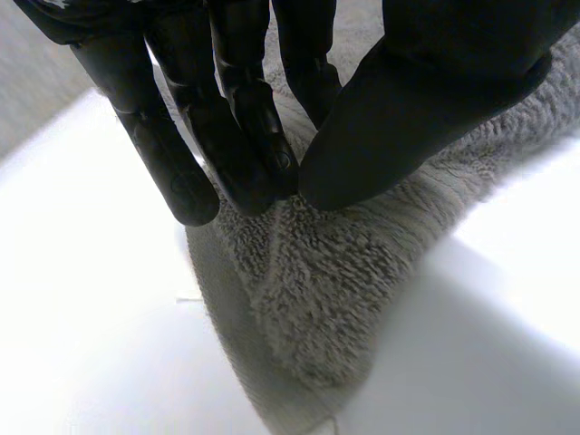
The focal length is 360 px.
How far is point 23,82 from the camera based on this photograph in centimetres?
52.8

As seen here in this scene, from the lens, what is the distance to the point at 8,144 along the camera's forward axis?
0.551 m

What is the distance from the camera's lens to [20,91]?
53.2cm

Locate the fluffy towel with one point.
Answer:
[317,300]

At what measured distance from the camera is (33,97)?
0.543 metres

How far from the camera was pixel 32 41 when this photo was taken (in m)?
0.515

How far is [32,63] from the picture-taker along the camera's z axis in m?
0.525

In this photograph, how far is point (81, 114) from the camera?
0.495 m

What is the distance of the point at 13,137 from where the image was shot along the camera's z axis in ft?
1.806
